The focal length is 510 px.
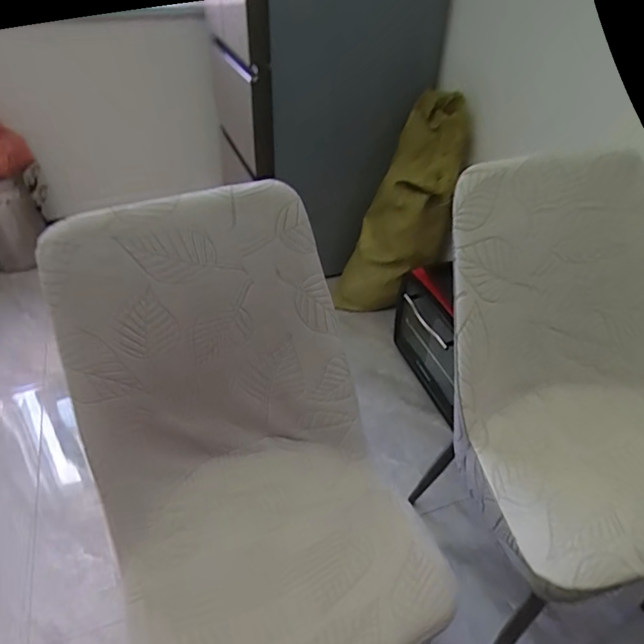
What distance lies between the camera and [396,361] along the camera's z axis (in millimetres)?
1652

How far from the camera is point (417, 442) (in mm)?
1493

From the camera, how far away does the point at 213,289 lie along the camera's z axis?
73.9 centimetres

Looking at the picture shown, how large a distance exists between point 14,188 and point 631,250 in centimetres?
157.9

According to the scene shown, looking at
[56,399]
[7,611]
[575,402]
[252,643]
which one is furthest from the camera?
[56,399]

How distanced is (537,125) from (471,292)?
2.786 feet

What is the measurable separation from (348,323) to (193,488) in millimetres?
995

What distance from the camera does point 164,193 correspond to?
70.9 centimetres

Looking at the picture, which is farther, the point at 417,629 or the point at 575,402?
the point at 575,402

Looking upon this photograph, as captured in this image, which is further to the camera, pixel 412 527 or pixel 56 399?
pixel 56 399

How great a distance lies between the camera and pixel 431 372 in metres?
1.554

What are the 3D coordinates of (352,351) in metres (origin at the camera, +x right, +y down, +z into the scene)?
(0.101, 0.096, 1.667)

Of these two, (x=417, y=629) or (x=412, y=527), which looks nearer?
(x=417, y=629)

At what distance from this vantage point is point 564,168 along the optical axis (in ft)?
2.853

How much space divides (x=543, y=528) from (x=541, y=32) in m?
1.131

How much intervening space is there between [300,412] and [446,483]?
0.612 m

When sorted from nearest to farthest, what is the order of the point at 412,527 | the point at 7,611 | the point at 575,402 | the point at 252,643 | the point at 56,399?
the point at 252,643 < the point at 412,527 < the point at 575,402 < the point at 7,611 < the point at 56,399

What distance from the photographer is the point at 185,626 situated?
26.87 inches

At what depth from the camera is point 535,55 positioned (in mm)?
1314

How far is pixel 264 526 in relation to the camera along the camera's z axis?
77.7 centimetres

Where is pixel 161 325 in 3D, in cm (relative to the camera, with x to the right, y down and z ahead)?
(-22.8, 0.4, 71.9)

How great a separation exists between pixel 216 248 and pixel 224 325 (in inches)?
4.55

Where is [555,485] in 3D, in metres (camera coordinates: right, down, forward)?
(0.389, 0.273, 0.848)
